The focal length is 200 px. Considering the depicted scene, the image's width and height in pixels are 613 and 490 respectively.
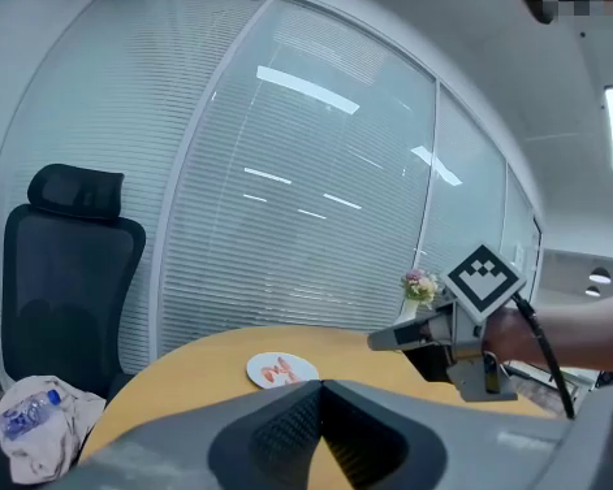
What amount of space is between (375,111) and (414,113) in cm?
28.0

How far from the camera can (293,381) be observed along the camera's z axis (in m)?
0.327

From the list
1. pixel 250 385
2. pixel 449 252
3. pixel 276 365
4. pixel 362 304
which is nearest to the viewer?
pixel 250 385

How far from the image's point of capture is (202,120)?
2.070 feet

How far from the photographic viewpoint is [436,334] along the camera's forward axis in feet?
0.560

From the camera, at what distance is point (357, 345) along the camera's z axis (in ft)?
1.981

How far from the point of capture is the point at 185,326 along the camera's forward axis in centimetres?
61.6

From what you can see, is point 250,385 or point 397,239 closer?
point 250,385

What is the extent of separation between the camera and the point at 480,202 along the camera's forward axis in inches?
44.51

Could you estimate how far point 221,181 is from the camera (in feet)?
2.177

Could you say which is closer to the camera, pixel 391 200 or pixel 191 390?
pixel 191 390

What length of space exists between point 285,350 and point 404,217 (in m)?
0.792

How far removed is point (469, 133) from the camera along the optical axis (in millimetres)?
1103

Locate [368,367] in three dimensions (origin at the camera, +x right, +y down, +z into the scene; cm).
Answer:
(17.1, 32.9, 45.2)

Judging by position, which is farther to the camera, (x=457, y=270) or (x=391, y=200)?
(x=391, y=200)

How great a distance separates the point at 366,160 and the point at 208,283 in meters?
0.812

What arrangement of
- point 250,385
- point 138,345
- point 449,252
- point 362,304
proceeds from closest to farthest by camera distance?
1. point 250,385
2. point 138,345
3. point 362,304
4. point 449,252

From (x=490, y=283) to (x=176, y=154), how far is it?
839 millimetres

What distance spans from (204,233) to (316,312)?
0.524 m

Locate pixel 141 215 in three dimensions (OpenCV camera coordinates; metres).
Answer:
(-0.557, -0.120, 0.564)

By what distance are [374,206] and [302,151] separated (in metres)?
0.377

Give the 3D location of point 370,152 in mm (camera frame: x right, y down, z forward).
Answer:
(279, -420, 835)

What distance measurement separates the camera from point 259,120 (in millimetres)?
695
